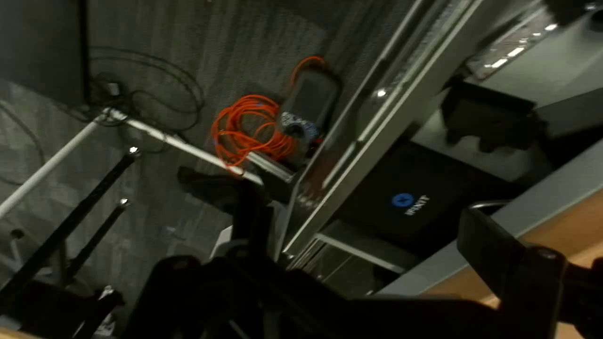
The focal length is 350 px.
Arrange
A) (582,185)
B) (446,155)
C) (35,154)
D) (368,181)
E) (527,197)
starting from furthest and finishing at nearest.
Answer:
(35,154) → (368,181) → (446,155) → (527,197) → (582,185)

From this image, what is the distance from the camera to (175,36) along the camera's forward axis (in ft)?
4.014

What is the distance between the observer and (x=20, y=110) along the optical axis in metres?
1.646

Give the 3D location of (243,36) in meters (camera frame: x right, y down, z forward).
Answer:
(-0.202, -0.461, 1.175)

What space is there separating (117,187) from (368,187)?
6.082 ft

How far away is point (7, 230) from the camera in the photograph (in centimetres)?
245.2

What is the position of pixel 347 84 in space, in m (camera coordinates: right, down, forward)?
(0.158, -0.309, 1.224)

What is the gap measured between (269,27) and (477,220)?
3.698 feet

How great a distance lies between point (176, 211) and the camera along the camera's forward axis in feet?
6.294

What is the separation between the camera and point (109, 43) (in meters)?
1.300

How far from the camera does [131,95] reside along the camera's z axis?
144.4 cm

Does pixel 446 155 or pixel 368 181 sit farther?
pixel 368 181

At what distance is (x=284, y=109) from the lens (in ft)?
4.138

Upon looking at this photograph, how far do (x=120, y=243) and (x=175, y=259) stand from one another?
250.6 centimetres

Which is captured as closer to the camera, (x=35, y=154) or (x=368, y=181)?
(x=368, y=181)

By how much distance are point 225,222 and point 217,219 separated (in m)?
0.046

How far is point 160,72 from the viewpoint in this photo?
4.394 ft

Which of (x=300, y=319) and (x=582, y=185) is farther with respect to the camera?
(x=582, y=185)

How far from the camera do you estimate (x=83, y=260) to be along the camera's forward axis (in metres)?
1.666

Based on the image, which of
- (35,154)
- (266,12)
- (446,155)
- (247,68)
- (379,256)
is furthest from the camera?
(35,154)

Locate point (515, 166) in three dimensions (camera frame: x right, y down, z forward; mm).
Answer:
(201, -5, 328)

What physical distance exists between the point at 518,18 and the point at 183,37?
1.180 m

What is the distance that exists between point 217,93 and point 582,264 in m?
1.295
